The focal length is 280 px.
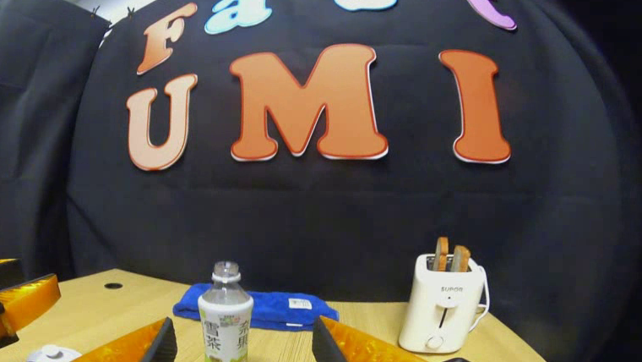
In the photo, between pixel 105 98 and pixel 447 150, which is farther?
pixel 105 98

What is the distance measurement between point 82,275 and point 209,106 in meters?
0.872

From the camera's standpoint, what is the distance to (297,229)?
1.834ft

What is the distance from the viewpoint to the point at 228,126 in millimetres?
600

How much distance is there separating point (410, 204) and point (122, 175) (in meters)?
0.790

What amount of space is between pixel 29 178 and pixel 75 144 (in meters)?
0.260

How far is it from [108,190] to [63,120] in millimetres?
480

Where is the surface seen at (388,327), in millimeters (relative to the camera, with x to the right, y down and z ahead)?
(151, 305, 444)

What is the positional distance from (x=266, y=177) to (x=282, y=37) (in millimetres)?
415

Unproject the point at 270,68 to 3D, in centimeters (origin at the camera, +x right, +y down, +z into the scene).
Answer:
(-10.2, -30.6, 59.5)

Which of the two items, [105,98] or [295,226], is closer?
[295,226]

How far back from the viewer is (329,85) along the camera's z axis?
22.10 inches

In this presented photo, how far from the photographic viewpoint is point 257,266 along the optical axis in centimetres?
57.1

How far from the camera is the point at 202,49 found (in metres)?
0.664

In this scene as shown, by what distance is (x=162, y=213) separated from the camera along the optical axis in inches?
24.26

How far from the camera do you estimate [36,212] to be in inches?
21.56

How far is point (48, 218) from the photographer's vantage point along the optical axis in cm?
59.7

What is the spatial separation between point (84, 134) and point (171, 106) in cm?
48.8

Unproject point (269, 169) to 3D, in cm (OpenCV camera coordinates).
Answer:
(-11.0, -2.8, 57.3)

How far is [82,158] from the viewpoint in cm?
71.7
